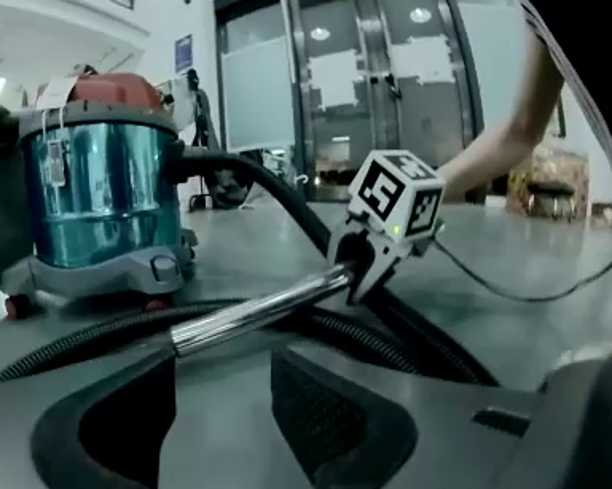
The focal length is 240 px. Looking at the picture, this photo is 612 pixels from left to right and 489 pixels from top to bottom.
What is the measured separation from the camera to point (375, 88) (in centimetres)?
217.1

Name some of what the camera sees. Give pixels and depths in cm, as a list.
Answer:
- teal metal vacuum drum [98, 185]: 26.0 cm

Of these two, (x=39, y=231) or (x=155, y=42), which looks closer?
(x=39, y=231)

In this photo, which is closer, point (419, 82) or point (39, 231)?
point (39, 231)

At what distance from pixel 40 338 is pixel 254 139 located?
2.825m

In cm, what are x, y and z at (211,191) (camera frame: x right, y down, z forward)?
(-96.4, -55.5, 233.1)

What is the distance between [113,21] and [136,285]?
385.6 centimetres

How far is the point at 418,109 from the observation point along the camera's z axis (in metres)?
2.149

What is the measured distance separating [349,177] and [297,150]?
2.004ft

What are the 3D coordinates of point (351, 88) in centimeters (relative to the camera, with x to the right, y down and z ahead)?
(53.0, -152.4, 222.5)

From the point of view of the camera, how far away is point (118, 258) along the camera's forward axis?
0.936 feet

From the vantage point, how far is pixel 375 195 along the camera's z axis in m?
0.290

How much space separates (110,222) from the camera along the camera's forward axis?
0.929ft

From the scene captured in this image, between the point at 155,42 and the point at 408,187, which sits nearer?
the point at 408,187

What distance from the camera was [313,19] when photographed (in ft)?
6.870

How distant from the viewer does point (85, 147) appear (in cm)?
23.6

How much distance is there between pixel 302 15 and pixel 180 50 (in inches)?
59.78

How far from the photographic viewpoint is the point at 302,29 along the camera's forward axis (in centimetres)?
214.7
